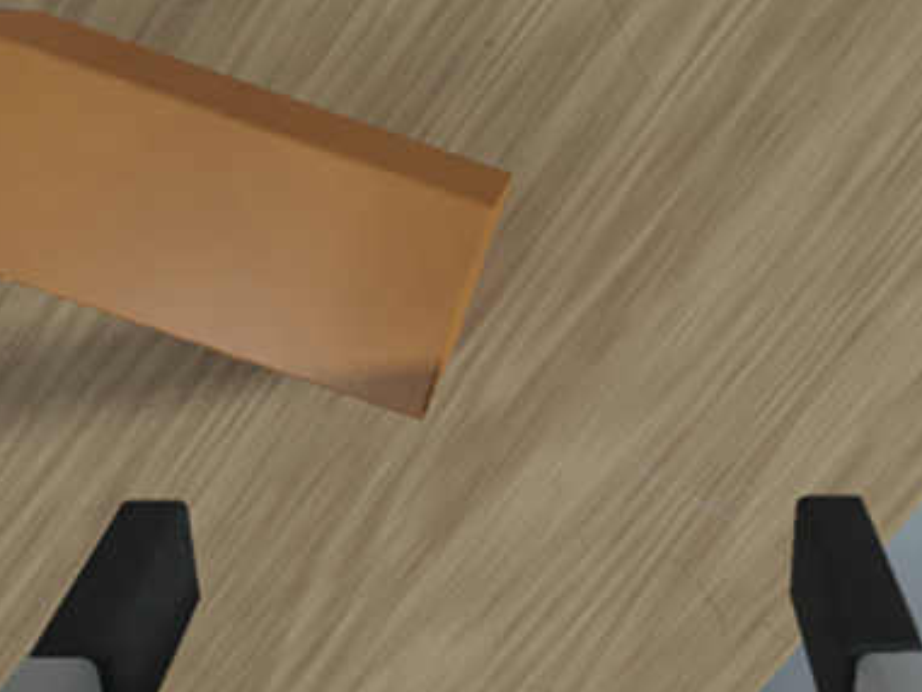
In the wrist image, what vertical offset does the block at [192, 204] have from the end effector's pointing axis? In m, please. 0.027 m up.
Are the gripper and the spot at pixel [388, 548] aligned to within 0.03 m? Write 1 for yes and 0 for no. 0
How far left or right of the fingertips is the block at [192, 204]? In m, please. 0.056 m left.
Along the approach direction, how far must the gripper still advance to reach the block at [192, 204]? In m, please. 0.059 m.
